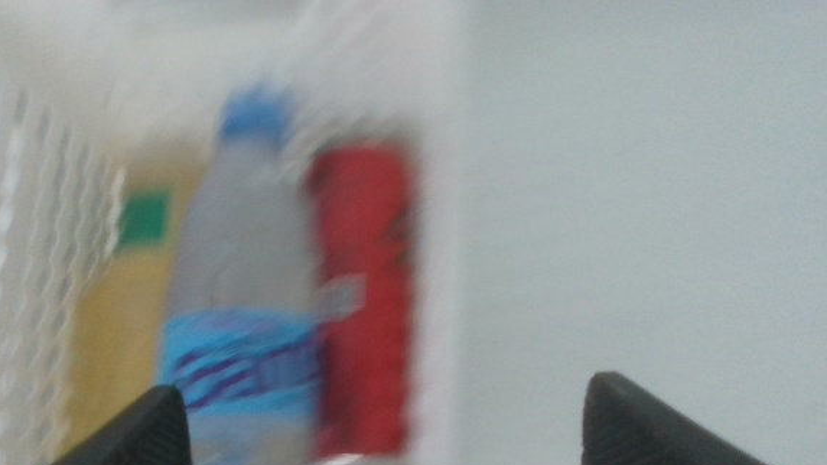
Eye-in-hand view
<question>For the red soda can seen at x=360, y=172, what's the left/right correction for the gripper? Give it in m.</question>
<answer>Left 0.006 metres.</answer>
<question>Along the direction of approach, how far does the red soda can lie ahead of the tips?
1. 0.130 metres 2. 0.192 metres</question>
<answer>2</answer>
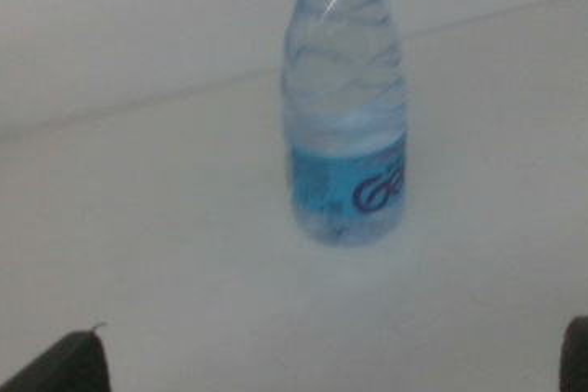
<question>Along the direction of approach, how far does the bottle lie ahead of the tips?
1. 0.245 metres 2. 0.504 metres</question>
<answer>1</answer>
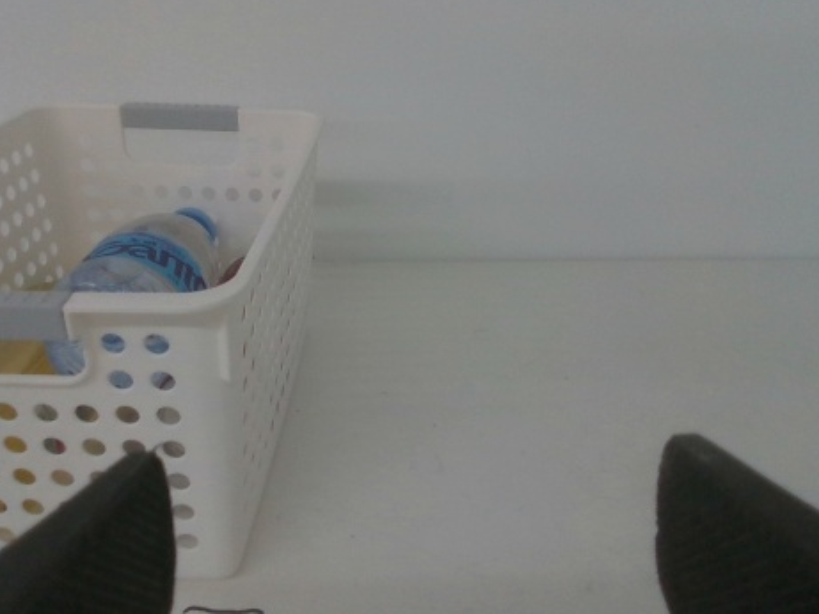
<question>Along the direction of approach, how far does the bottle seen at x=155, y=258 lie ahead of the tips?
1. 0.266 metres 2. 0.130 metres 3. 0.546 metres 4. 1.120 metres</question>
<answer>1</answer>
